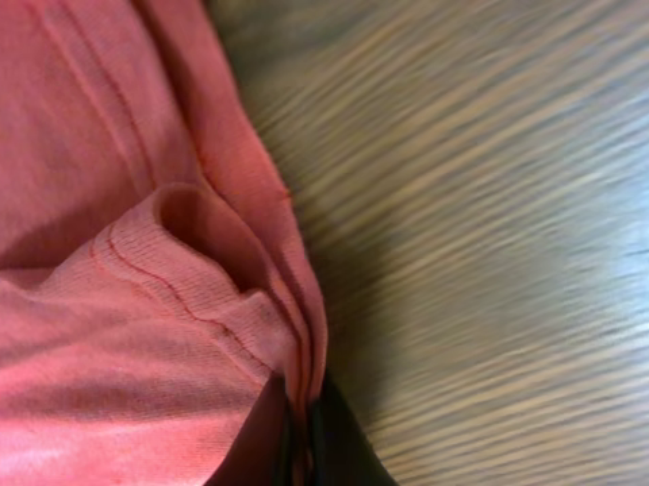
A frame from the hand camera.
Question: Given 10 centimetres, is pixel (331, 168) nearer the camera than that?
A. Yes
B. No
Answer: A.

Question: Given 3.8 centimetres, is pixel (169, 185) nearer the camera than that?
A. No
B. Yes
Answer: A.

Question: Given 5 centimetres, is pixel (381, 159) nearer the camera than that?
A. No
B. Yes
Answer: A.

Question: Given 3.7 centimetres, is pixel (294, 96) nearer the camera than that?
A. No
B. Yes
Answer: A.

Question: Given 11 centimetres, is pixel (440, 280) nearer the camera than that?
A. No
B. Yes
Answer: B.

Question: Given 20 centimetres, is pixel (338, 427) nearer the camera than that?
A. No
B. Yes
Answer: B.

